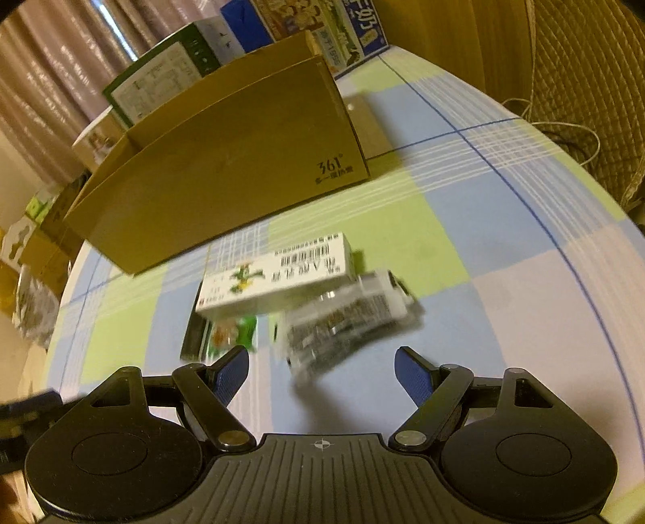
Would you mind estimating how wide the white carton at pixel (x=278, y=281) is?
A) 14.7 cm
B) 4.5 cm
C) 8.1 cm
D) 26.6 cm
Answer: B
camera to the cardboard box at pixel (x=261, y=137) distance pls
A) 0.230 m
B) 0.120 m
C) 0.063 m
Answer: A
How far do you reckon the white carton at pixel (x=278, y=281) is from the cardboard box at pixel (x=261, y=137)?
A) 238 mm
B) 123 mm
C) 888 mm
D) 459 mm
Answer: B
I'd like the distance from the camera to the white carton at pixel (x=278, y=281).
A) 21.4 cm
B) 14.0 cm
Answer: A
